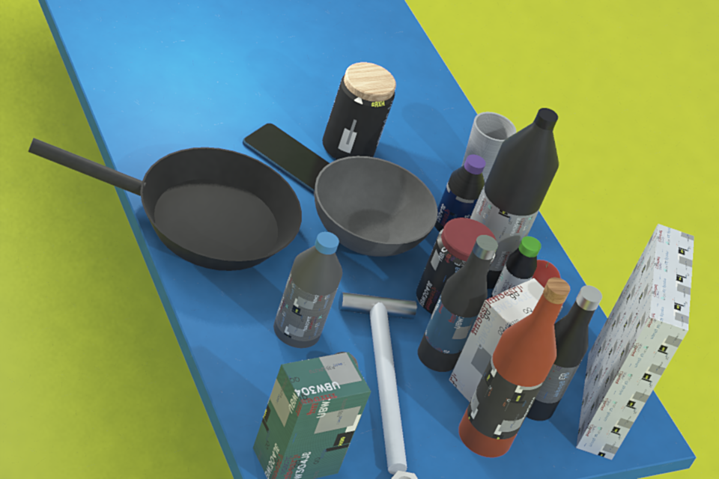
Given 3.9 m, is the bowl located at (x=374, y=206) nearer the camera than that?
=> yep
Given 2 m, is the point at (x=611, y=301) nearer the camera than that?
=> nope
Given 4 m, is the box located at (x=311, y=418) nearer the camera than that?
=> yep
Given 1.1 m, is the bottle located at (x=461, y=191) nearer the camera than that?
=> nope
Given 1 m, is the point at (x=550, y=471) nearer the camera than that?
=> nope
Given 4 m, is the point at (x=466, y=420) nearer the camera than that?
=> yep
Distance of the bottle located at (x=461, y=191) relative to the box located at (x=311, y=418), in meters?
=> 0.58
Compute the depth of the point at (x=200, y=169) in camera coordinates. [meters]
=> 2.39
